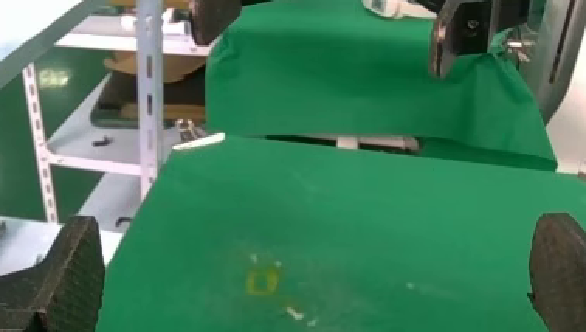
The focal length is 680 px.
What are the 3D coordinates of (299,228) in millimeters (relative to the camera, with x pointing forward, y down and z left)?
(770, 72, -7)

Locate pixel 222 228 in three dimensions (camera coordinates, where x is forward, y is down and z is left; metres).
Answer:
(0.758, 0.071, 0.080)

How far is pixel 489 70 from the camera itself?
1.355m

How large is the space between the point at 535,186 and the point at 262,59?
65.8 cm

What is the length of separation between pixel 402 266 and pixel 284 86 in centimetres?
72.9

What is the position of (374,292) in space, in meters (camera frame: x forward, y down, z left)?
(0.687, 0.129, -0.082)

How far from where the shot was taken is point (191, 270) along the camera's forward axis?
691 mm

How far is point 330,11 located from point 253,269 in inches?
35.22

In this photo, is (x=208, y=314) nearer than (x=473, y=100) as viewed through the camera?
Yes

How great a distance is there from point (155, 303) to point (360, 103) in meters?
0.841

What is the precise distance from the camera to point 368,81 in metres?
1.377

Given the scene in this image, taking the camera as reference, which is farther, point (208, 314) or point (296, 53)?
point (296, 53)

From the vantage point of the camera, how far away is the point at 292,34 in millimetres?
1347

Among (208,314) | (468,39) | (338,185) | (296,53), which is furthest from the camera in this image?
(296,53)

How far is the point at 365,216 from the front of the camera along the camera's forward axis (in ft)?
2.629

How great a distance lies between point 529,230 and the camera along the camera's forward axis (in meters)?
0.804

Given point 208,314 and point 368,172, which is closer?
point 208,314

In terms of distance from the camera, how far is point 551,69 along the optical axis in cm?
182.6

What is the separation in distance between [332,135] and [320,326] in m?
0.822

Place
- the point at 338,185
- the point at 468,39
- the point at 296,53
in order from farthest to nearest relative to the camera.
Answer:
1. the point at 296,53
2. the point at 338,185
3. the point at 468,39

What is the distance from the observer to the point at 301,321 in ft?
2.111

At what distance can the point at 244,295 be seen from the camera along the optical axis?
26.28 inches

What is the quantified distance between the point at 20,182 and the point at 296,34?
1296mm
